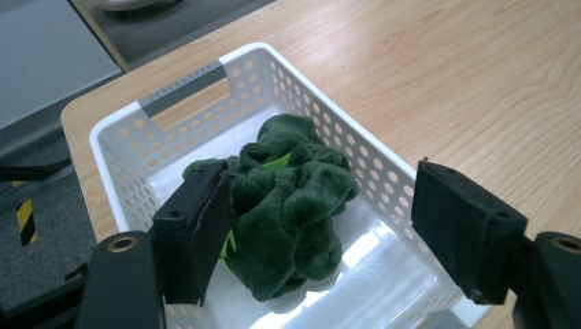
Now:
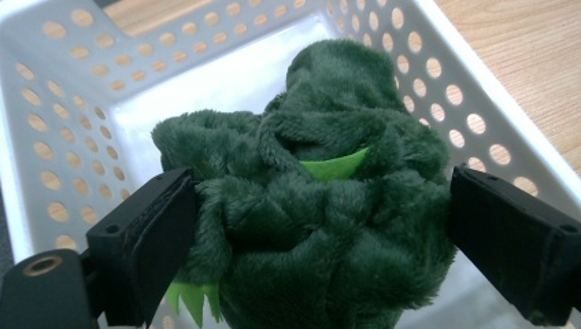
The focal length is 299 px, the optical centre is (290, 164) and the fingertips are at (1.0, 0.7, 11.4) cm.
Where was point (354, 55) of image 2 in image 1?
[289, 120]
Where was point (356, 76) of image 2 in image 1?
[292, 130]
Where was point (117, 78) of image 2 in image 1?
[153, 158]
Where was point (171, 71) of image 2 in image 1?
[185, 151]
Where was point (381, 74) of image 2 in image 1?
[306, 128]
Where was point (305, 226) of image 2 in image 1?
[266, 187]
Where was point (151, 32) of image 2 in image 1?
[175, 127]
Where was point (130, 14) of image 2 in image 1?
[164, 119]
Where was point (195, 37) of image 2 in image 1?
[199, 128]
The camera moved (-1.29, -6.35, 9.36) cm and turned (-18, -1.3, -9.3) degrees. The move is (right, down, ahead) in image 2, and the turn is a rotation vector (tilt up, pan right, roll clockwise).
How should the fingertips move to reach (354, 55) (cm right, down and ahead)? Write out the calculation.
Same point in image 1: (289, 120)
Lens distortion: small
With the camera's turn undone = (289, 120) rotated by (18, 1.3, 9.3) degrees = (312, 17)
Shift in x = 312 - 354 = -42 px
Pixels from centre = 312 - 290 = 22 px
Depth = (focal length * move right - pixels from centre * move ahead) / shift = (299 * (-1.29) - 22 * 9.36) / (-42) = (-385.71 - 205.92) / (-42) = -591.63 / (-42) = 14.1 cm
Right of the camera = (x - centre x) * depth / focal length = (354 - 290) * 14.1 / 299 = 3.0 cm
Down from the camera = (y - centre y) * depth / focal length = (55 - 164) * 14.1 / 299 = -5.1 cm
From the fingertips = (right, down, depth) - fingertips = (3.0, -5.1, 14.1) - (1.0, 0.7, 11.4) = (2.0, -5.8, 2.7) cm
Between the fingers? no
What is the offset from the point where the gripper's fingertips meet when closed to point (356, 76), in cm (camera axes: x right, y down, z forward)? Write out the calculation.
Same point in image 1: (292, 130)
Lens distortion: small
With the camera's turn undone = (292, 130) rotated by (18, 1.3, 9.3) degrees = (313, 30)
Shift in y = 30 - 76 = -46 px
Pixels from centre = 30 - 164 = -134 px
Depth = (focal length * move down - pixels from centre * move ahead) / shift = (299 * (-6.35) - (-134) * 9.36) / (-46) = (-1898.65 - (-1254.24)) / (-46) = -644.41 / (-46) = 14.0 cm
Right of the camera = (x - centre x) * depth / focal length = (356 - 290) * 14.0 / 299 = 3.1 cm
Down from the camera = (y - centre y) * depth / focal length = (76 - 164) * 14.0 / 299 = -4.1 cm
From the fingertips = (right, down, depth) - fingertips = (3.1, -4.1, 14.0) - (1.0, 0.7, 11.4) = (2.1, -4.8, 2.6) cm
Between the fingers? no
